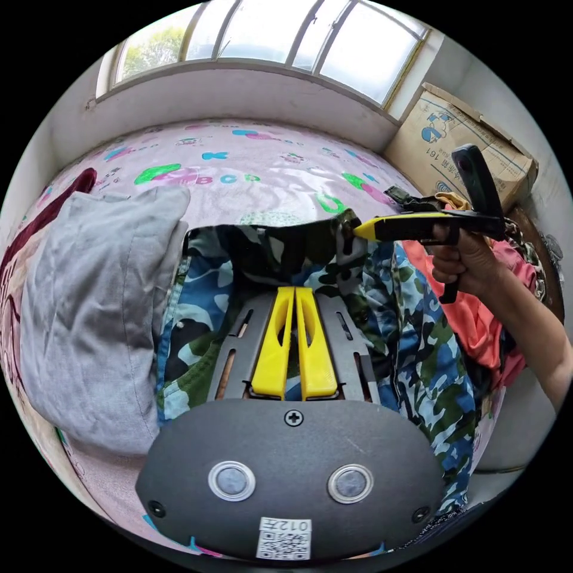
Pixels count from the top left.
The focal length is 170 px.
depth of the surface at (274, 354)
3.0 inches
Does the camera see the surface at (233, 299) from a shorter distance than the surface at (168, 397)? Reply YES or NO.
NO
Which is closer to where the photo was taken from, the surface at (196, 304) or the surface at (231, 159)?
the surface at (196, 304)
Need the farther of the surface at (188, 242) and the surface at (147, 359) from the camera.
the surface at (188, 242)
I'd like to know the distance between the surface at (168, 397) and the surface at (196, 304).
4.5 inches
